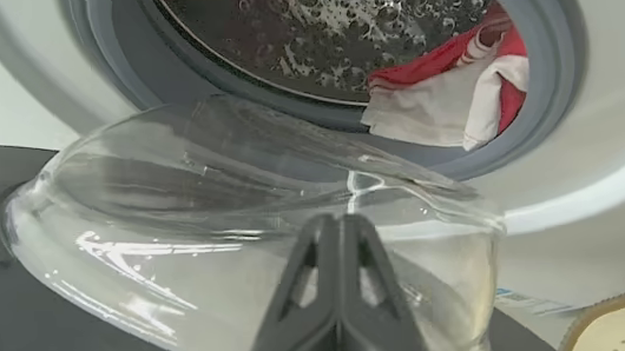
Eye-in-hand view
Query: From this vantage point, how far off is the spot at (x=387, y=38)?
A) 35 centimetres
B) 13 centimetres
C) 59 centimetres
D) 21 centimetres
Result: C)
Query: Is the spot at (x=587, y=333) less than 80 centimetres out from the lens?
A) Yes
B) No
Result: A)
Query: Looking at this photo, what's the depth of the spot at (x=566, y=112)?
A) 75 centimetres
B) 19 centimetres
C) 37 centimetres
Result: C)
Query: Checking: how far is the spot at (x=473, y=114) from my camera right now?
A) 12 centimetres
B) 41 centimetres
C) 76 centimetres
D) 22 centimetres
Result: B)
Query: Report the depth value at the spot at (x=71, y=91).
A) 46 centimetres
B) 21 centimetres
Result: A)
Query: Distance of the spot at (x=347, y=42) from the lens?
A) 103 centimetres
B) 60 centimetres
C) 310 centimetres
D) 179 centimetres
Result: B)
Query: I'm checking: the spot at (x=249, y=70) further than 120 centimetres from the camera?
A) No
B) Yes
Result: A)
